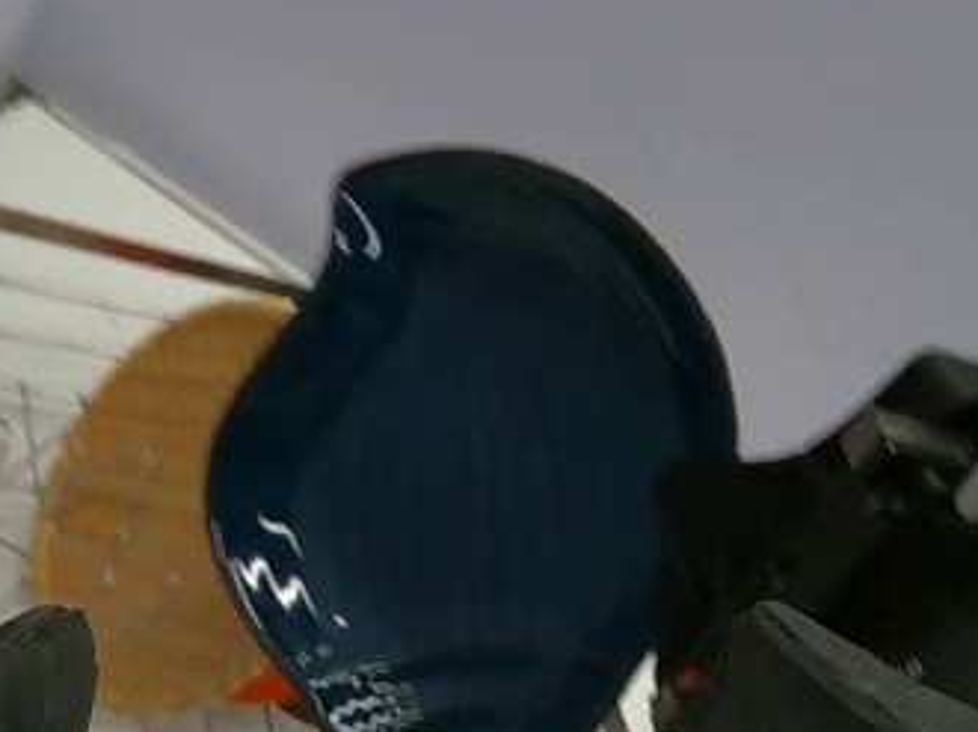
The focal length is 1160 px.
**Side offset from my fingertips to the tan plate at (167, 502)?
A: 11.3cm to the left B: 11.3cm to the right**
A

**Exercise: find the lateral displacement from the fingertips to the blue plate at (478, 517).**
1.3cm to the right

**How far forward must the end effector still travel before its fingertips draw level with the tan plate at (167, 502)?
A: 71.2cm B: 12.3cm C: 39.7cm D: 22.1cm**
D

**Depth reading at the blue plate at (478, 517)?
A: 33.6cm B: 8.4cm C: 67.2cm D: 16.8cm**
A

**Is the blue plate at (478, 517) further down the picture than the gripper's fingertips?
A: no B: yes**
A

